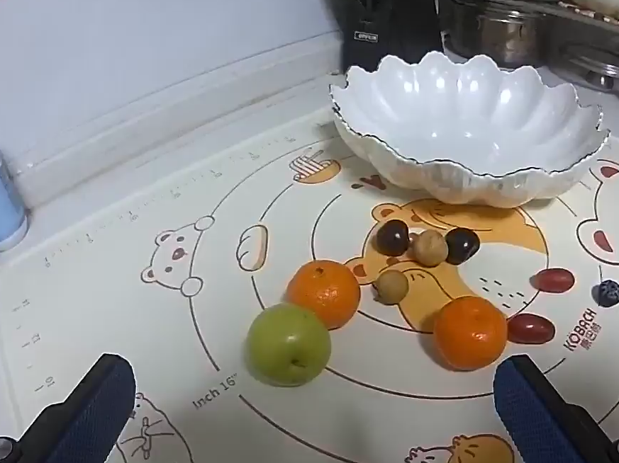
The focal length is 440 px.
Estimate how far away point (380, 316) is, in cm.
29.0
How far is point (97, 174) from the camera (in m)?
0.475
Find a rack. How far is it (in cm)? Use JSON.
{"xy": [579, 10], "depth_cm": 52.6}
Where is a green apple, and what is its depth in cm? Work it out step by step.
Position in the image: (288, 345)
Opposite edges: (248, 333), (328, 360)
Size in pixels = √((328 − 248)² + (360 − 333)²) = 84 px
Actual size ≈ 4.8 cm
Distance = focal length × actual size / size in pixels = 440 × 4.8 / 84 = 25.1 cm
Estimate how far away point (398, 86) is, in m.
0.492
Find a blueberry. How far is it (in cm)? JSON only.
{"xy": [608, 294], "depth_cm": 26.5}
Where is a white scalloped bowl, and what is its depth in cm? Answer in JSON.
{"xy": [469, 139], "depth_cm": 45.7}
